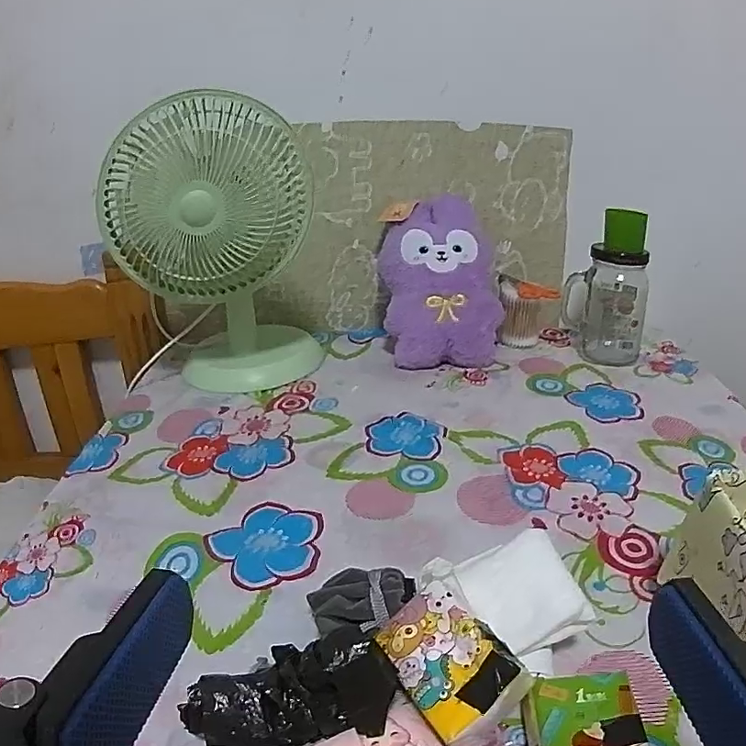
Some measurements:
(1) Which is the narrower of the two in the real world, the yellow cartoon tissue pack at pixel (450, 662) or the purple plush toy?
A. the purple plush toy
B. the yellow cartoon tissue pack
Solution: B
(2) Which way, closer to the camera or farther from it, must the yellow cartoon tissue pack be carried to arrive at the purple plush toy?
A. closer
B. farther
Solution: B
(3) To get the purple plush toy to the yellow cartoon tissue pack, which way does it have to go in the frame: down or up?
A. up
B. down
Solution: B
